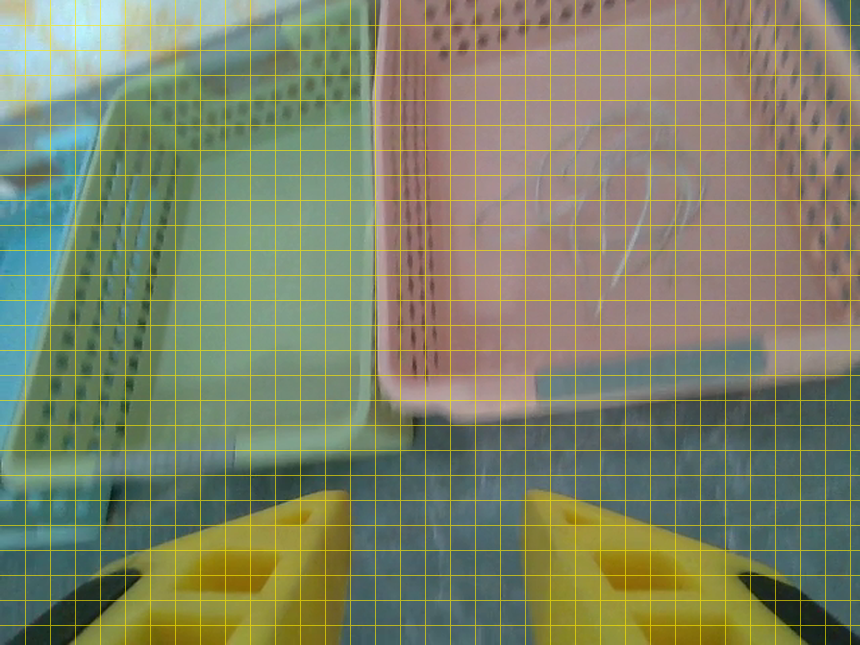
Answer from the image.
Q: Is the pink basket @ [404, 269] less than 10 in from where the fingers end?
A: Yes
